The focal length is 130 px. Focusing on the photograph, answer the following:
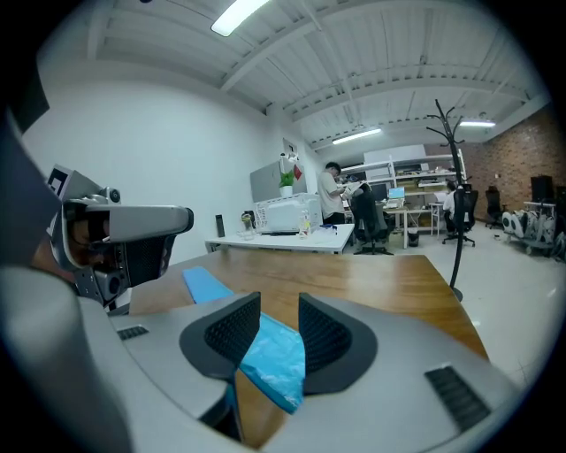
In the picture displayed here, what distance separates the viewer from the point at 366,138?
287.5 cm

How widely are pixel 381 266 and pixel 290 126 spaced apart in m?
2.646

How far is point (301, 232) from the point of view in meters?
0.679

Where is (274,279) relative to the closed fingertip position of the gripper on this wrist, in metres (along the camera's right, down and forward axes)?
(-0.015, 0.100, 0.254)

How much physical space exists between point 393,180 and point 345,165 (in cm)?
197.9

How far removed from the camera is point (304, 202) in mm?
776

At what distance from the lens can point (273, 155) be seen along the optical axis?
194.3 cm

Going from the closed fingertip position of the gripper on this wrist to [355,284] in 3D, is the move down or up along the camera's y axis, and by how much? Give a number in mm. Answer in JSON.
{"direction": "down", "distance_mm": 82}

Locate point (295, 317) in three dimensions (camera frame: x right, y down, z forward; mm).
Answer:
(23, 162, 206)

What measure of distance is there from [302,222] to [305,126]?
9.743ft

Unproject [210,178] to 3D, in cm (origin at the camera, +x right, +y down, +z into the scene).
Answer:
(-73.1, -47.8, 122.3)

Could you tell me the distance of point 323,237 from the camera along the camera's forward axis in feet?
1.948

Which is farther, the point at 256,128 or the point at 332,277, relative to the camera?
the point at 256,128

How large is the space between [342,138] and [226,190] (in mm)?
2706

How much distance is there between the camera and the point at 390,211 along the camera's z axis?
5.856 feet

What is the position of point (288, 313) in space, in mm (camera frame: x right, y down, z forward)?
(11, 163, 218)

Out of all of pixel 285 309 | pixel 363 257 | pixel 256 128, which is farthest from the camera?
pixel 256 128

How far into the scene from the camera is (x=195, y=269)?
48.0cm

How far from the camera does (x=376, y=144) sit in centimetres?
275.0

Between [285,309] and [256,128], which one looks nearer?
[285,309]

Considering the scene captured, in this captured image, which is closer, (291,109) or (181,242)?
(181,242)

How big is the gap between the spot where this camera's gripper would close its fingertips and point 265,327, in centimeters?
14.8

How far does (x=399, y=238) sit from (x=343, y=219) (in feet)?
4.876

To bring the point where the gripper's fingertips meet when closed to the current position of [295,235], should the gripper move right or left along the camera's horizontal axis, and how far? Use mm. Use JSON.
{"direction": "right", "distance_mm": 88}

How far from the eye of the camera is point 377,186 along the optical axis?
7.741 ft

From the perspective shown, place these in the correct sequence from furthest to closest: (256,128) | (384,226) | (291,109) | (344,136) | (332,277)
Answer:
(344,136) > (291,109) > (256,128) > (384,226) > (332,277)

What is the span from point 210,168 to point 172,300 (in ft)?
4.303
